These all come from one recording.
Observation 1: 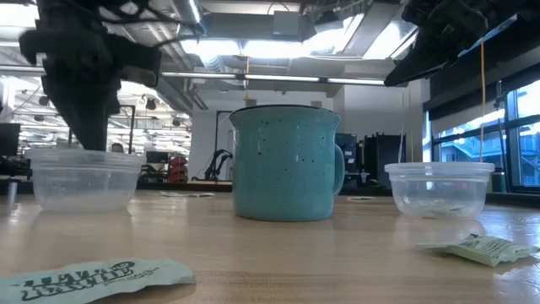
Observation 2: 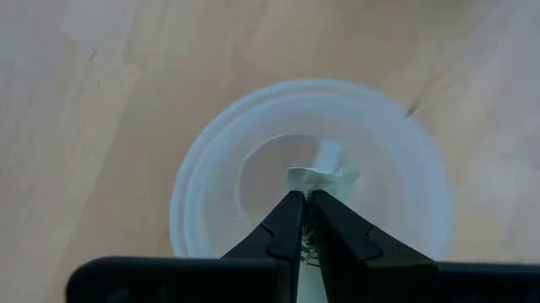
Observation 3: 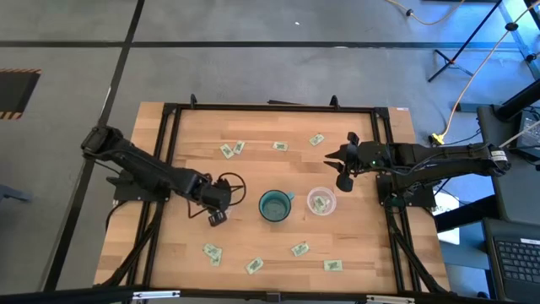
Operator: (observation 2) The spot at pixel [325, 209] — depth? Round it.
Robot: 8cm
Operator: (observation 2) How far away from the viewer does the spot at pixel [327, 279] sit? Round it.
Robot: 8cm
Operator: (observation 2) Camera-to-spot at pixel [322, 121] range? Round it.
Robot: 15cm
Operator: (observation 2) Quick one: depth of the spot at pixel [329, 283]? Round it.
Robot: 8cm
